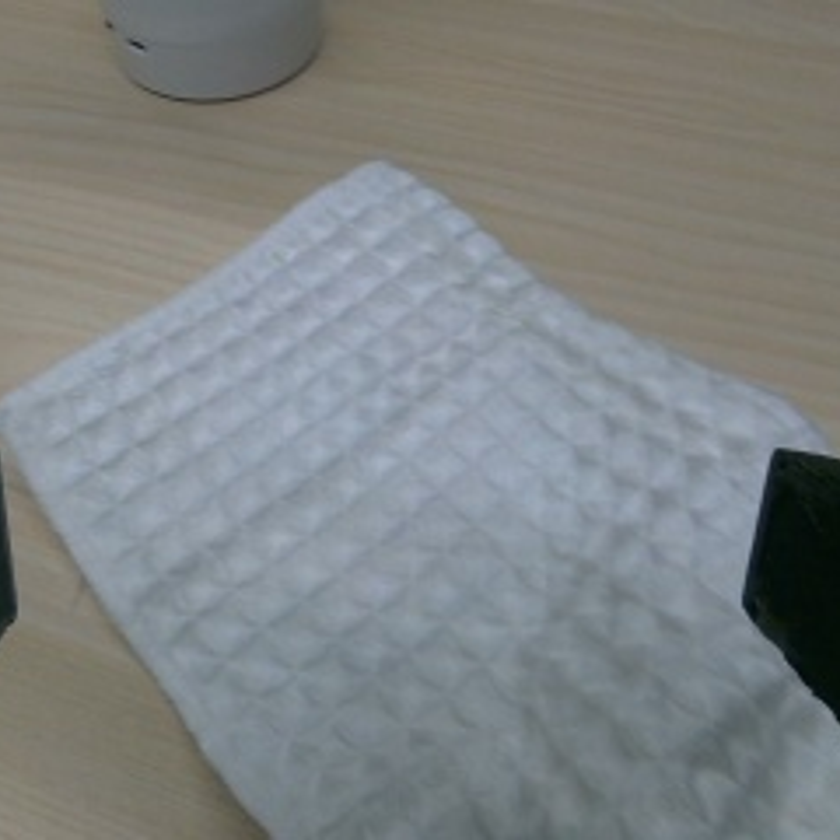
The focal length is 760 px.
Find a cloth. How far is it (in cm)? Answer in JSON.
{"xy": [446, 526], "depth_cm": 18.5}
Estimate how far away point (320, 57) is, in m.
0.29
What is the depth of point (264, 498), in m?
0.19
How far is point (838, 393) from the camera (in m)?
0.21
